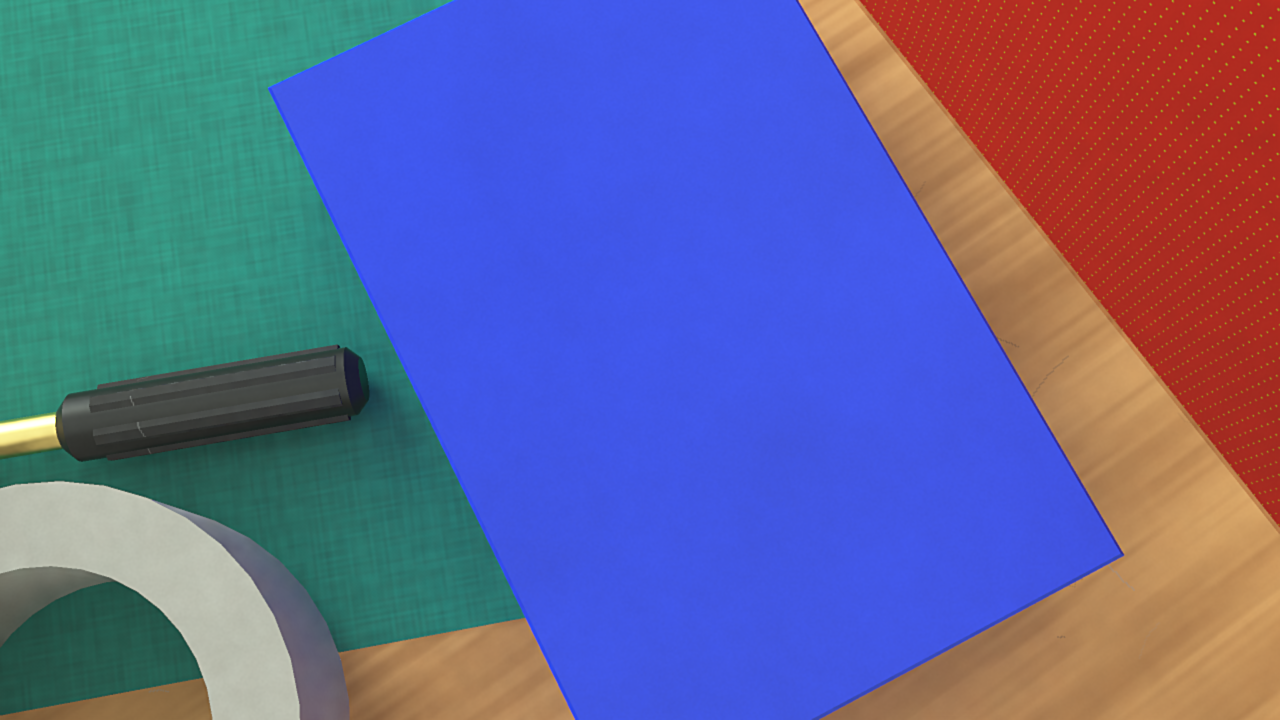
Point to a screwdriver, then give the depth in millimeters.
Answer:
(197, 407), 334 millimeters

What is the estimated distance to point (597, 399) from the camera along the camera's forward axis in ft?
0.965

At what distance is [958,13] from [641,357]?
802mm

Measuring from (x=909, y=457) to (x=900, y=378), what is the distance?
17 mm

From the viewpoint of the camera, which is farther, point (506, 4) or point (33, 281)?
point (33, 281)

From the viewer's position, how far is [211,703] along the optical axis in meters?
0.289

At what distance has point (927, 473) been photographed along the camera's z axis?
29.0 centimetres

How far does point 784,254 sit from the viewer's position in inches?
11.84

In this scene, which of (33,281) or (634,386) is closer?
(634,386)

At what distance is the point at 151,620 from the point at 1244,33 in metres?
0.652

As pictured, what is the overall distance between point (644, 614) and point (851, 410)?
2.42 inches

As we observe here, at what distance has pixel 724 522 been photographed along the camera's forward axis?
0.945ft

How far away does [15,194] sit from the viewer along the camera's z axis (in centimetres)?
36.5

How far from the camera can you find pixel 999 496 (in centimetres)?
28.9

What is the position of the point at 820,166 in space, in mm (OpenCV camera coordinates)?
(40, -43, 305)

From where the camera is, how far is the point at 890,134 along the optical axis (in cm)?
36.7

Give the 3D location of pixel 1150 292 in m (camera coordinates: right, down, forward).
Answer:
(0.377, -0.050, 1.016)

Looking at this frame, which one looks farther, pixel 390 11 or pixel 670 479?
pixel 390 11
